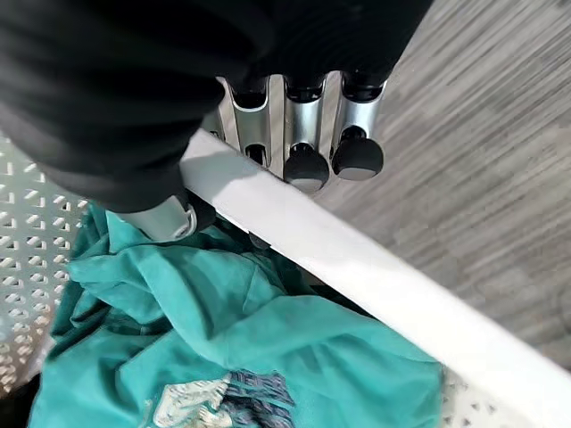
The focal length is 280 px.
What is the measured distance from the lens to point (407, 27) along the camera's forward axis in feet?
0.27

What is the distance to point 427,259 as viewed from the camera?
2.153 ft

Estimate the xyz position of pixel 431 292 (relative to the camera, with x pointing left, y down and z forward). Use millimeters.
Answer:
(-66, 27, 117)

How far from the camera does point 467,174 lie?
2.026ft

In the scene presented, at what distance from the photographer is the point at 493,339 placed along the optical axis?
0.12 m

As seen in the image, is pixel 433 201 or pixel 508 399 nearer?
pixel 508 399

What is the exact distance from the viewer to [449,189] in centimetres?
63.8

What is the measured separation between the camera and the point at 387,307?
118mm

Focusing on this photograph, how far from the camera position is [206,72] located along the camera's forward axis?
2.48 inches

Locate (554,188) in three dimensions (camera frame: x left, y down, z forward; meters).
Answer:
(-0.532, -0.074, 0.527)

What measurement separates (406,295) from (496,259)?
0.61 metres

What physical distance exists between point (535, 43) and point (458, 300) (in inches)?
29.47

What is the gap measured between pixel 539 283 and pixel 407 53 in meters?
0.60

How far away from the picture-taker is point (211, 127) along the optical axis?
0.14 metres

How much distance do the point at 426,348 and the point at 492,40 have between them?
790 millimetres

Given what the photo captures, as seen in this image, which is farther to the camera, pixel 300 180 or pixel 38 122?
pixel 300 180

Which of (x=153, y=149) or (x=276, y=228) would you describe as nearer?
(x=153, y=149)
